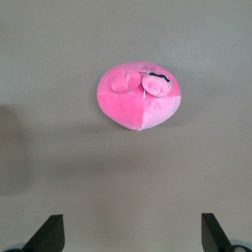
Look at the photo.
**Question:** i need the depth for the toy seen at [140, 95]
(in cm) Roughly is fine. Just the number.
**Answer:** 45

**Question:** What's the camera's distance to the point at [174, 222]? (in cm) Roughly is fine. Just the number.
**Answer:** 65

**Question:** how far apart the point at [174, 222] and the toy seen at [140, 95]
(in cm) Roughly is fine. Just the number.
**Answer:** 40

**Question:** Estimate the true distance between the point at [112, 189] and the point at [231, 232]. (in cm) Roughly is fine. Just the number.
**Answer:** 36

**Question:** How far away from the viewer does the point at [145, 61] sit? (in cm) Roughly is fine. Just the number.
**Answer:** 59

